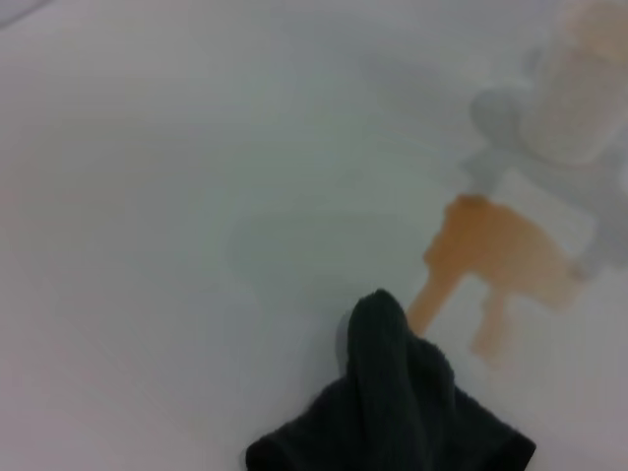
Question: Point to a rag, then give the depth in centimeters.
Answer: (x=392, y=412), 23 centimeters

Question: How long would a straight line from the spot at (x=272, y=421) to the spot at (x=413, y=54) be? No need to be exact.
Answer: About 30 centimeters.

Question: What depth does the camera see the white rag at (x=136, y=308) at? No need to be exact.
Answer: I'd need a view that shows the white rag, and this one doesn't.

